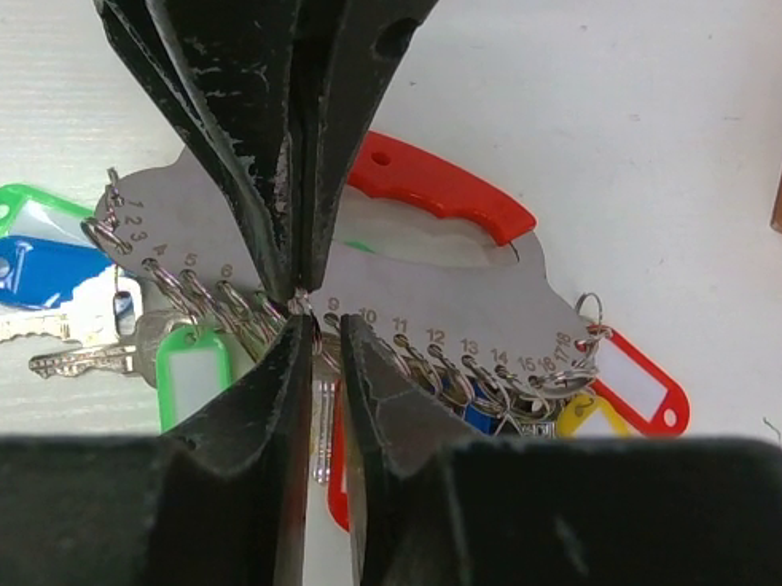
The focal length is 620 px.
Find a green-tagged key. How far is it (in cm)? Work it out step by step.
Location: (195, 367)
Endpoints: (157, 381), (231, 371)
Size in the image = √((231 − 157)² + (381 − 371)²) = 75 px
Physical size ≈ 2.2 cm
Depth = focal length × physical size ÷ size in the image = 620 × 2.2 ÷ 75 = 18.2 cm
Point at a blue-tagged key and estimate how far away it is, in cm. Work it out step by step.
Location: (32, 274)
Endpoints: (38, 307), (49, 241)
Size in the image = √((49 − 38)² + (307 − 241)²) = 67 px
Physical size ≈ 2.1 cm
Depth = focal length × physical size ÷ size in the image = 620 × 2.1 ÷ 67 = 19.4 cm
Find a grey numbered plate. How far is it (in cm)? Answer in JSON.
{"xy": [499, 314], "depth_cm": 18.4}
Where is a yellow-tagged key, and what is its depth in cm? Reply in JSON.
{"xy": [586, 418], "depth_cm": 20.5}
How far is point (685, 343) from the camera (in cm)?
22.0
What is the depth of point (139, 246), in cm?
17.6
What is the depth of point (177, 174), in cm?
18.7
